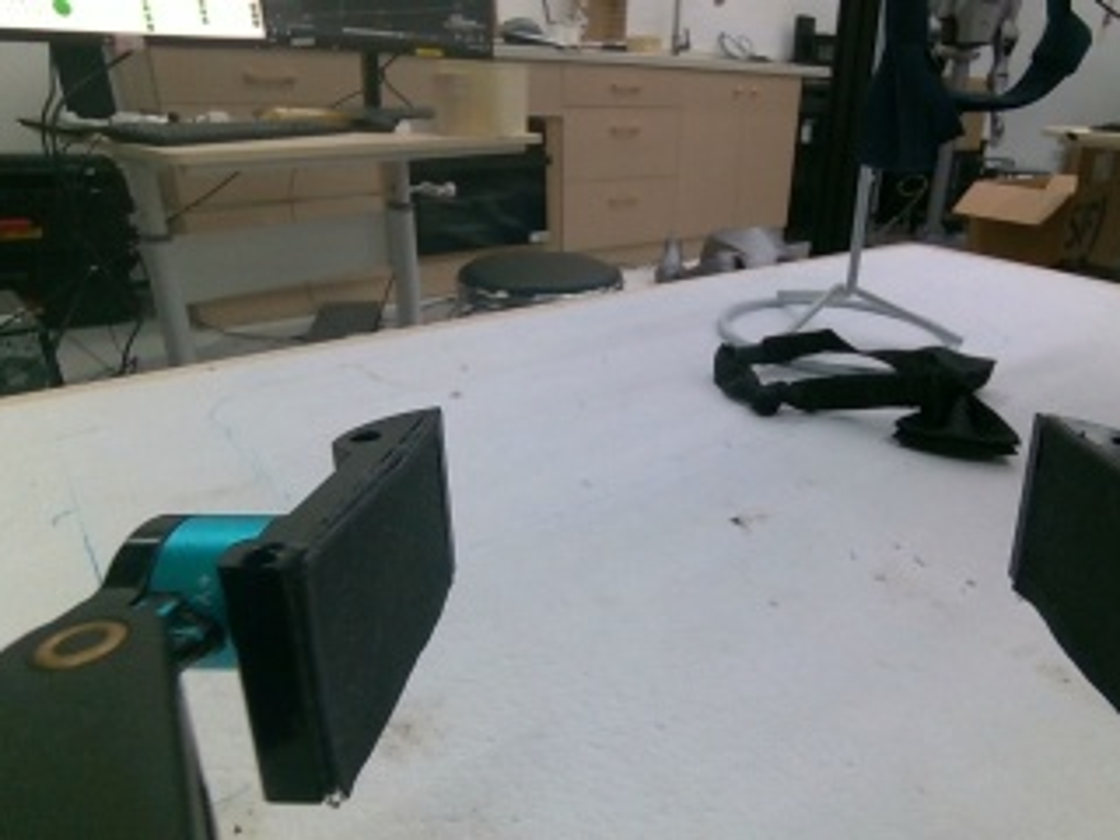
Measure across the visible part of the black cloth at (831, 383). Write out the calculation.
True size ≈ 12.1 cm
Edge pixels: (717, 367), (987, 407)
Apparent size = √((987 - 717)² + (407 - 367)²) = 273 px
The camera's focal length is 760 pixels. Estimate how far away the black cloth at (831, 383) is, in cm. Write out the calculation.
Distance = focal length · true size / apparent size = 760 · 12.1 / 273 = 33.7 cm
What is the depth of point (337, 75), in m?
2.271
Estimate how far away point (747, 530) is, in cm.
25.1
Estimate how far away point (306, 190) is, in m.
2.296
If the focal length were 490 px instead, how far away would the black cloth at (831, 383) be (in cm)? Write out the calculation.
Distance = focal length · true size / apparent size = 490 · 12.1 / 273 = 21.7 cm
